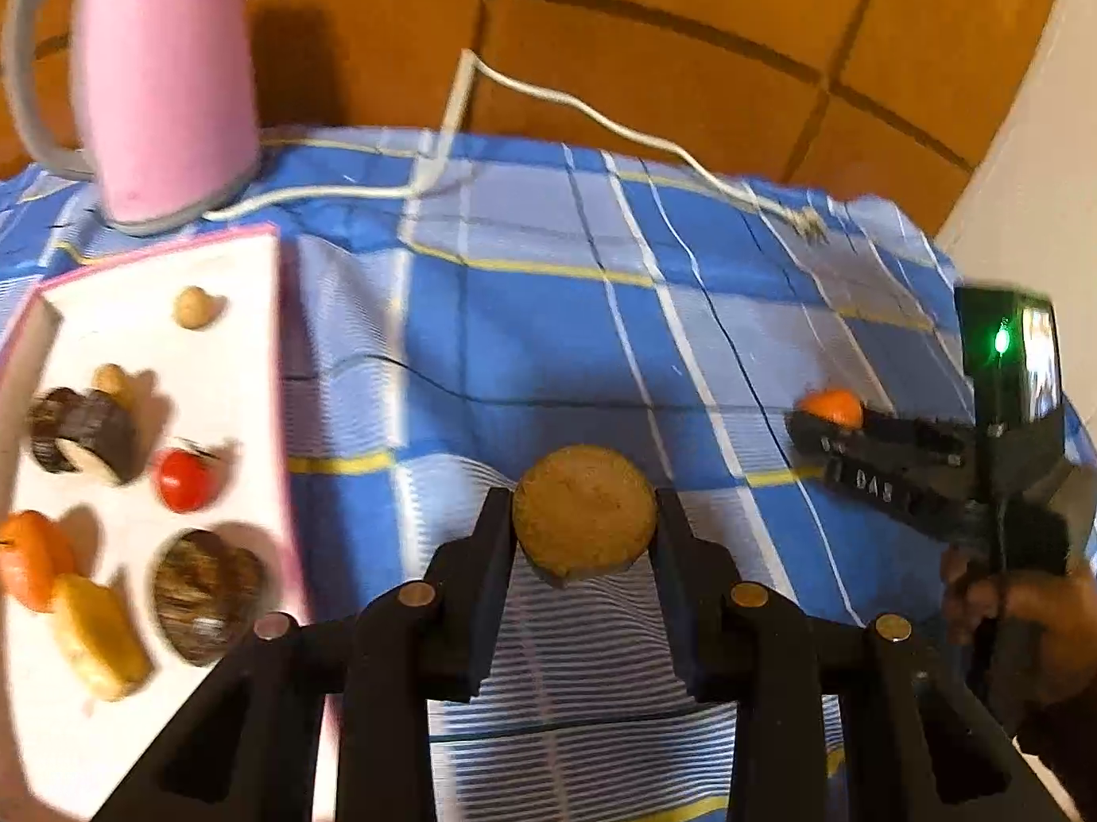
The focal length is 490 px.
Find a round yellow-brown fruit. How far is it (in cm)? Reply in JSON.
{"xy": [584, 508], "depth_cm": 10.8}
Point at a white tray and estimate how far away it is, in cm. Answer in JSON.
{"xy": [242, 264], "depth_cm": 22.3}
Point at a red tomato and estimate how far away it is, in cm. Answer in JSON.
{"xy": [184, 480], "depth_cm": 13.4}
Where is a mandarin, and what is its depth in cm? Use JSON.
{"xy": [831, 405], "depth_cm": 25.0}
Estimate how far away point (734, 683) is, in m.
0.064
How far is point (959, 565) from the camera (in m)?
0.155
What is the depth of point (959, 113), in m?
0.473
